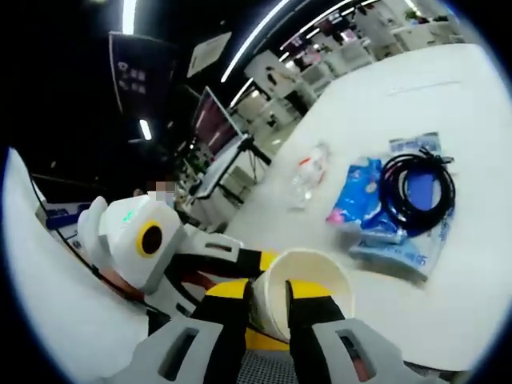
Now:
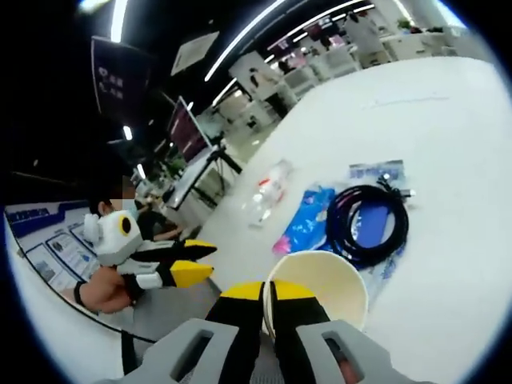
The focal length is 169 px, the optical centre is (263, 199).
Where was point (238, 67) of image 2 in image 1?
[253, 67]
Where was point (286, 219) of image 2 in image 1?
[332, 196]
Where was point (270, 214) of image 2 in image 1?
[311, 195]
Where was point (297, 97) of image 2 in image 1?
[316, 93]
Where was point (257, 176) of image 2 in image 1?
[290, 163]
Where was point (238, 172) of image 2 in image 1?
[268, 163]
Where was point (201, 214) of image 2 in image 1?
[226, 211]
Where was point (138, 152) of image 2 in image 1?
[161, 151]
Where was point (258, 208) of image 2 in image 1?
[298, 190]
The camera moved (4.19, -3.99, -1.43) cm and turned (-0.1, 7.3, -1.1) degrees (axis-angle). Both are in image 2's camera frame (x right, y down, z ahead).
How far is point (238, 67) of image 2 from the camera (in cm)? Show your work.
In image 1: (253, 67)
Lens distortion: too large to triangulate
Depth ≈ 369.2 cm
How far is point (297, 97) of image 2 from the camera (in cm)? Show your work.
In image 1: (316, 93)
Lens distortion: too large to triangulate
Depth ≈ 250.4 cm
